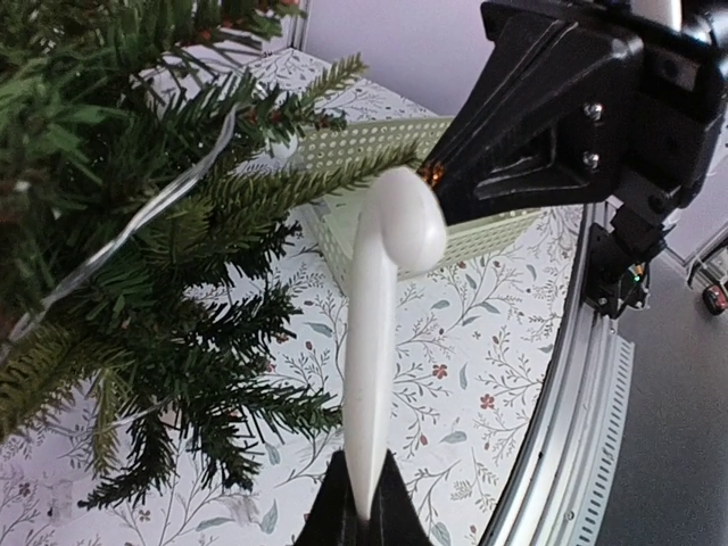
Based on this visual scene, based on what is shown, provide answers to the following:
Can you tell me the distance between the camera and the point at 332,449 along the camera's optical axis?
0.33m

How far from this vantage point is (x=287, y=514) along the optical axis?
0.925 ft

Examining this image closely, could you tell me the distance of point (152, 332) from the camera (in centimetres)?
9.9

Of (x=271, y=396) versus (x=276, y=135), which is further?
(x=271, y=396)

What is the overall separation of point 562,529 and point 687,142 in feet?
1.31

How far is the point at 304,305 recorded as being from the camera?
0.41 metres

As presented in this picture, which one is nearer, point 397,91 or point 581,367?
point 581,367

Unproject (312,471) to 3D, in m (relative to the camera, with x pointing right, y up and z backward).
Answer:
(-0.043, -0.180, -0.310)

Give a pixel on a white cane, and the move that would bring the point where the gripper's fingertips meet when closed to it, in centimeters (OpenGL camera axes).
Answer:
(380,297), offset (0.3, 4.7, 2.7)

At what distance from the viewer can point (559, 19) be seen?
98 millimetres

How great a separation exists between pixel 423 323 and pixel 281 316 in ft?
0.92

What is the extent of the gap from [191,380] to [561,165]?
15.5cm

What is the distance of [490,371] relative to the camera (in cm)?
40.7

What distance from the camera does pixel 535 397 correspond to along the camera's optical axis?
39.7 centimetres

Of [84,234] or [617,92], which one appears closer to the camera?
[84,234]

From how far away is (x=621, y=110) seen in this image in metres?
0.10

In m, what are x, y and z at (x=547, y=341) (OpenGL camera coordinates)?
(0.236, -0.093, -0.446)

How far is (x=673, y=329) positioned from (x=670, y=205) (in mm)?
611
